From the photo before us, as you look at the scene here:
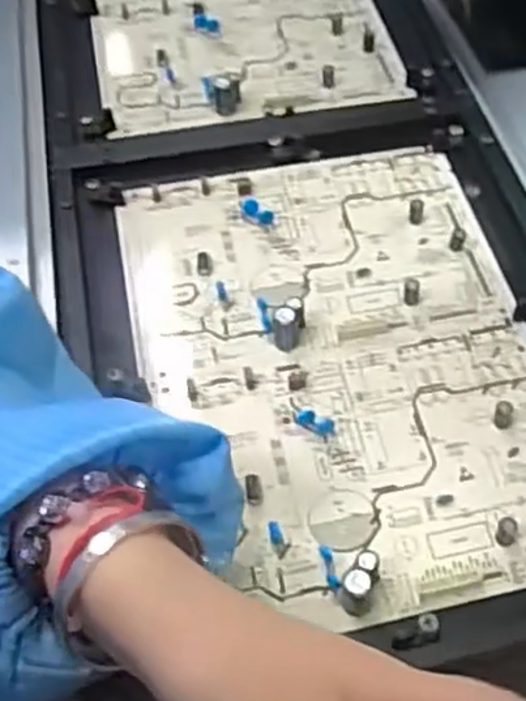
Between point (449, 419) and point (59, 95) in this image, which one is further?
point (59, 95)

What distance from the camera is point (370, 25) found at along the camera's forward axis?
61.4 cm

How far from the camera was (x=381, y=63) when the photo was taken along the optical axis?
580 mm

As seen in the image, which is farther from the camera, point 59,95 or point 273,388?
point 59,95

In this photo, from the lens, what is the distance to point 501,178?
19.62 inches

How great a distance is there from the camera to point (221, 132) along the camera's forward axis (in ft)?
1.768

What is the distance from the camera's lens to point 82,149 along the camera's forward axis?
53.2cm

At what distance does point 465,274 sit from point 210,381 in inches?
6.01

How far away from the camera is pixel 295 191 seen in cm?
50.5

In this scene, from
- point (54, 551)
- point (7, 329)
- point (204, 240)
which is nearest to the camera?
point (54, 551)

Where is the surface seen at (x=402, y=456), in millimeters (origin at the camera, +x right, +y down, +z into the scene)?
(66, 50, 382)

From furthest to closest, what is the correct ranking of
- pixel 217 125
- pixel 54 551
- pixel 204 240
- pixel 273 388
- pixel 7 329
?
pixel 217 125 > pixel 204 240 > pixel 273 388 > pixel 7 329 > pixel 54 551

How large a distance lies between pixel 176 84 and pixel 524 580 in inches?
15.76

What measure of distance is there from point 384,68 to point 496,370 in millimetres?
262

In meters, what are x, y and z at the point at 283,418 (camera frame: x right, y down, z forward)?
(0.011, 0.033, 0.403)

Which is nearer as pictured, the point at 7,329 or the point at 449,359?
the point at 7,329

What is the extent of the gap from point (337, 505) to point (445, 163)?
247 mm

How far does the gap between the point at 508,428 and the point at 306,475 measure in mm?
100

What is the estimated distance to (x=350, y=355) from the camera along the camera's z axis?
42.3 cm

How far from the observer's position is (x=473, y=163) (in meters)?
0.510

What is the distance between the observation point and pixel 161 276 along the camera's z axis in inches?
18.48

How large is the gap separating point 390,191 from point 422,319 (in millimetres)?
103

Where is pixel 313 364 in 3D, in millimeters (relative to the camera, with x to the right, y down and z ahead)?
(27, 8, 422)
